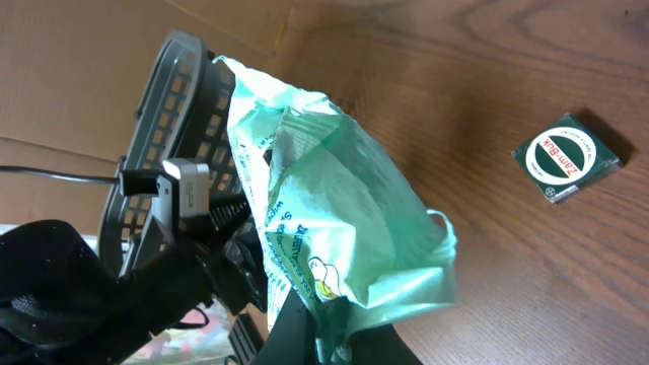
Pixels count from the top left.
Say which is nearer to the lens: the spot at [578, 141] or the spot at [458, 97].
[A] the spot at [578, 141]
[B] the spot at [458, 97]
=> A
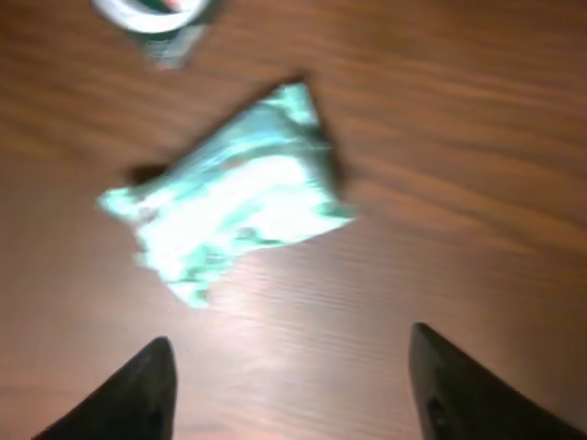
Say which is nearer to the lens: the spot at [159, 36] or the spot at [384, 419].
[A] the spot at [384, 419]
[B] the spot at [159, 36]
=> B
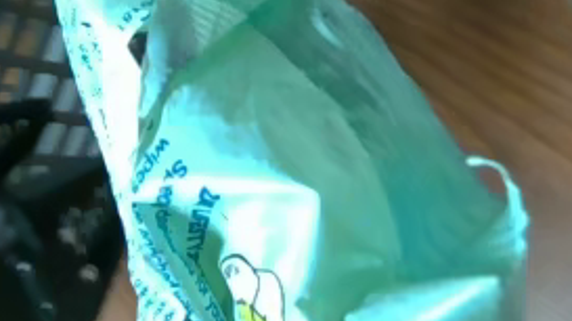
Say which is nearer to the lens: the spot at [292, 210] or the spot at [107, 250].
[A] the spot at [292, 210]
[B] the spot at [107, 250]
=> A
